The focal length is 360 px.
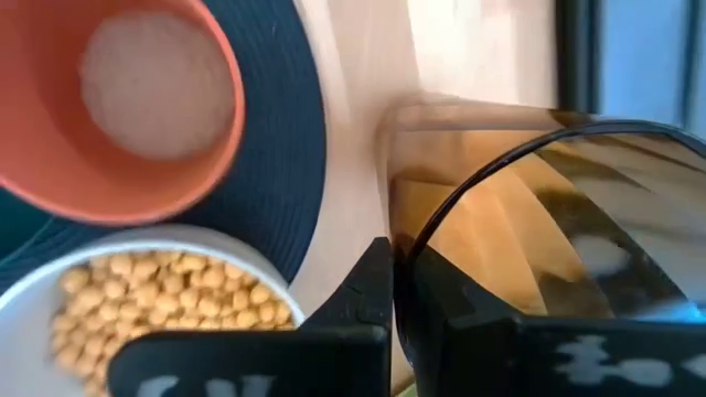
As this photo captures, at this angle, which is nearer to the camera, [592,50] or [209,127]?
[209,127]

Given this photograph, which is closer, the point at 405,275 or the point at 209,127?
the point at 405,275

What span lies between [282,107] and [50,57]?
0.362ft

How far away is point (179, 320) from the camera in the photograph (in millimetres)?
194

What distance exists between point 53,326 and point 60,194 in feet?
0.403

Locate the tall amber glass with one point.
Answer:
(530, 231)

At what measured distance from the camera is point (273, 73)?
0.207 meters

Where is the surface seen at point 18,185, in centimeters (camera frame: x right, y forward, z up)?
(-9.5, 10.1, 0.3)

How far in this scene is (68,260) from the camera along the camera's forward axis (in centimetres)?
14.4

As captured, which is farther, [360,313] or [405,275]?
[405,275]

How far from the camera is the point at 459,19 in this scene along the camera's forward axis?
0.740 ft

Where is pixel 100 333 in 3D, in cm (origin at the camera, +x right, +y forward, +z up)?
(-13.5, 19.2, -7.4)

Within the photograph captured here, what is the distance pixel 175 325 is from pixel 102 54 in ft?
0.451

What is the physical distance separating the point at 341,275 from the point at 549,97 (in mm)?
199

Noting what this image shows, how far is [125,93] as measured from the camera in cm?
16.1

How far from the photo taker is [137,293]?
187 millimetres

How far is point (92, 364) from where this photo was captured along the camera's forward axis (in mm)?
193

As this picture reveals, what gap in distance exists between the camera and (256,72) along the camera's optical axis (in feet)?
0.672
